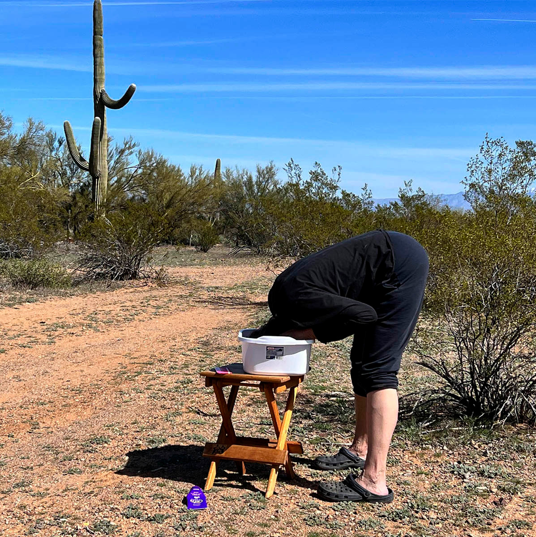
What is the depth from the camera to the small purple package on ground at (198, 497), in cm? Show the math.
Edges: (196, 485), (196, 509)
Actual size across the view ≈ 12.4 cm
Size in pixels = 509 − 485 = 24 px
Focal length ≈ 660 px
Depth = focal length × actual size ÷ size in pixels = 660 × 12.4 ÷ 24 = 341.0 cm
